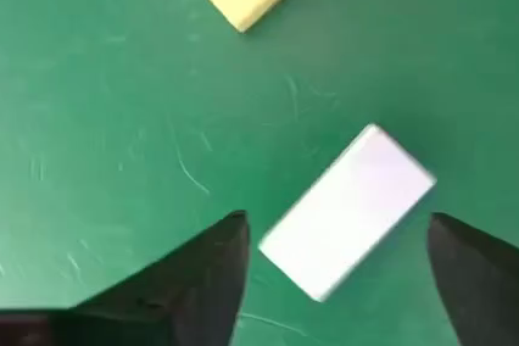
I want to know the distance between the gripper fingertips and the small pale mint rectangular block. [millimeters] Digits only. 27
